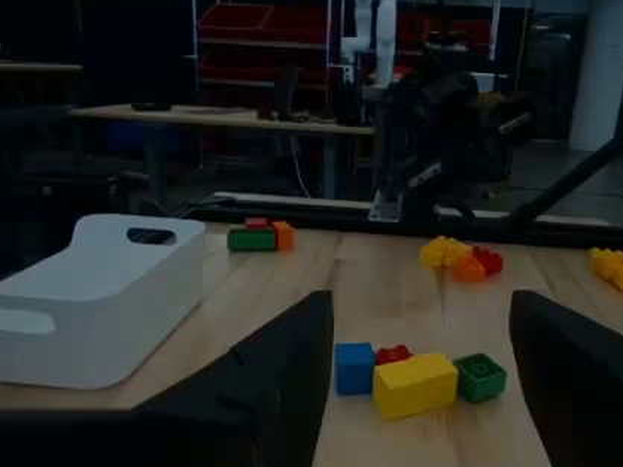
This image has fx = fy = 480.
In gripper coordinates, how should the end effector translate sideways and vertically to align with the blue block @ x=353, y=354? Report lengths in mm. left: 36mm and down: 170mm
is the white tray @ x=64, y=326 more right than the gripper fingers no
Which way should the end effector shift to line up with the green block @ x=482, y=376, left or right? right
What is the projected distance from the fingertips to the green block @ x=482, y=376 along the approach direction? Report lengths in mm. 225mm
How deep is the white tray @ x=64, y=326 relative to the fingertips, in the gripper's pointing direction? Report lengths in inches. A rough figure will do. 8in
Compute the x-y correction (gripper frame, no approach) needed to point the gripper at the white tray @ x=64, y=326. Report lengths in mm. left: 243mm and down: 127mm
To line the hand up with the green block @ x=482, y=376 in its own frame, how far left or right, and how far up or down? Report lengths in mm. right: 66mm and down: 183mm
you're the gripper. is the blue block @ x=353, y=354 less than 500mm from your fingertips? yes
